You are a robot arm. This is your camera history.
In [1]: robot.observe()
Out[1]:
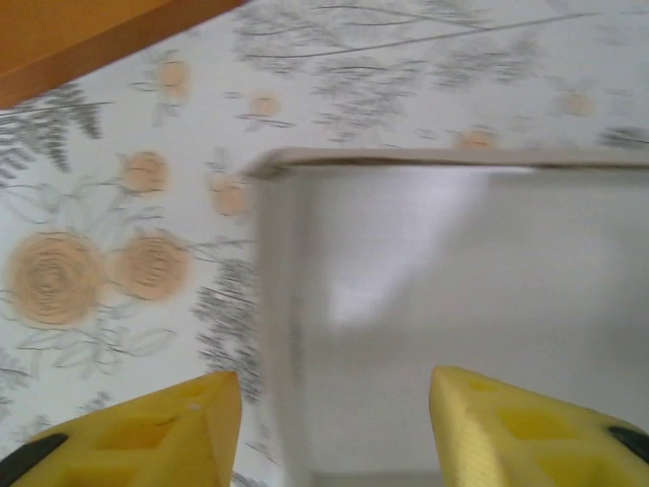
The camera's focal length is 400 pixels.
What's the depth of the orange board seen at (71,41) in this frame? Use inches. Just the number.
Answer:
6.0
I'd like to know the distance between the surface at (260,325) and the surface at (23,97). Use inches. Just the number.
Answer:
5.5
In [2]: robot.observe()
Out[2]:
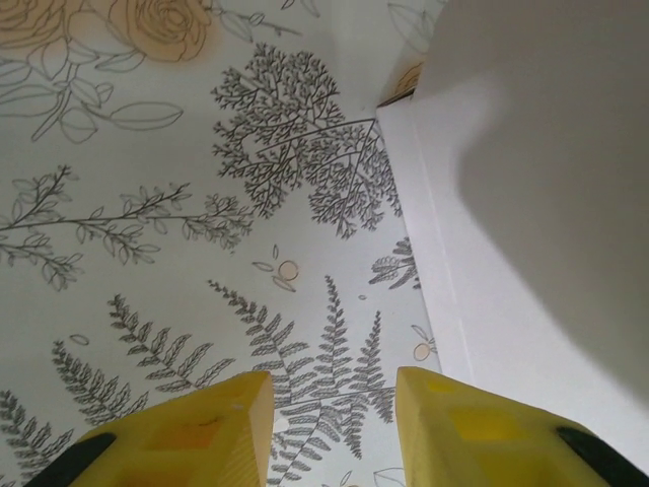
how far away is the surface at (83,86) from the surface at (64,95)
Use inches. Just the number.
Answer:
0.2
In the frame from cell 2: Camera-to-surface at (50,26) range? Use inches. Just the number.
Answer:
4.3
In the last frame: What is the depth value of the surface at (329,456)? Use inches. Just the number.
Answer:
6.2
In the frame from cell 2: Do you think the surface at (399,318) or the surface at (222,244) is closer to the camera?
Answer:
surface at (222,244)
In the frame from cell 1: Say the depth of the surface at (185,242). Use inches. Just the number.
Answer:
6.5
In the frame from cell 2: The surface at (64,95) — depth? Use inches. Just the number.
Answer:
4.4
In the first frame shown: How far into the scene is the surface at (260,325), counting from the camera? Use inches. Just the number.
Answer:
6.4
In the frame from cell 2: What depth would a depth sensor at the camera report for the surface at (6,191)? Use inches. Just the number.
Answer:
4.2
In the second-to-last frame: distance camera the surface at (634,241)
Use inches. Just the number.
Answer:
6.4
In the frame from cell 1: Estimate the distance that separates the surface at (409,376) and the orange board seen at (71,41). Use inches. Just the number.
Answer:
7.4
